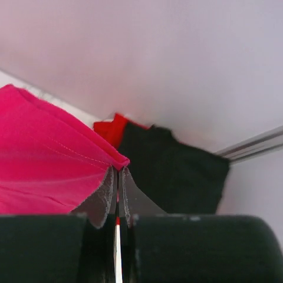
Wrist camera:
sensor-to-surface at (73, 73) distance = 0.437 metres
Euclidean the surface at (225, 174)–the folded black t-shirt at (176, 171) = 0.093 metres
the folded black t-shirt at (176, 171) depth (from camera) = 0.449 metres
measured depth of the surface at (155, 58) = 0.367 metres
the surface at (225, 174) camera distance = 0.449 metres
